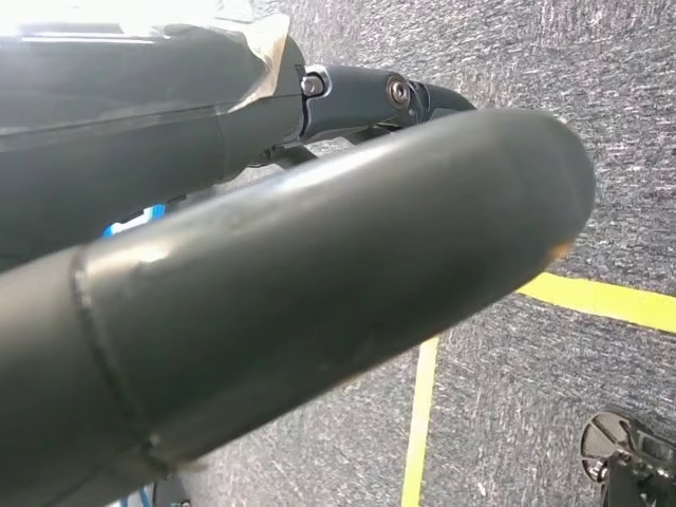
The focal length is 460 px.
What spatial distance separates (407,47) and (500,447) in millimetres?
663

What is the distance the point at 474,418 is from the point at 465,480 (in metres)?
0.10

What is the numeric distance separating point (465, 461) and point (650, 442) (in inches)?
10.96

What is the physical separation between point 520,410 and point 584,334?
0.14 meters

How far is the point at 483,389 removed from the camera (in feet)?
2.13

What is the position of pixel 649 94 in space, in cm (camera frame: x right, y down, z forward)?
(34.7, -17.8, 47.6)

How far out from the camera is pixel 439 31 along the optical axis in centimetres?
72.4

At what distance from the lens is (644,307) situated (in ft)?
1.57

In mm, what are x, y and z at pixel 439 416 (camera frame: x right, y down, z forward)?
(163, 260, 715)

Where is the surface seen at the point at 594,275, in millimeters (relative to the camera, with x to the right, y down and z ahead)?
(309, 26, 523)

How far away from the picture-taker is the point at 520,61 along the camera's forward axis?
606 millimetres

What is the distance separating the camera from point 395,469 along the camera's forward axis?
79.3 centimetres

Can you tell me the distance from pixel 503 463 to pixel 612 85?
0.51 m

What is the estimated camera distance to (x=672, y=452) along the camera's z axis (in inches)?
17.45

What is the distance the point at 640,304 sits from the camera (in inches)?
18.93

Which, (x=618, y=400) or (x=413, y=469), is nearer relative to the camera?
(x=618, y=400)

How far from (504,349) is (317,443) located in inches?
21.25

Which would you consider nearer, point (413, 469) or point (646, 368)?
point (646, 368)

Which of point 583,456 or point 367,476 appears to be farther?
point 367,476

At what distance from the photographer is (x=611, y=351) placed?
1.661 feet

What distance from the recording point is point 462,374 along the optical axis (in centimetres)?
68.0
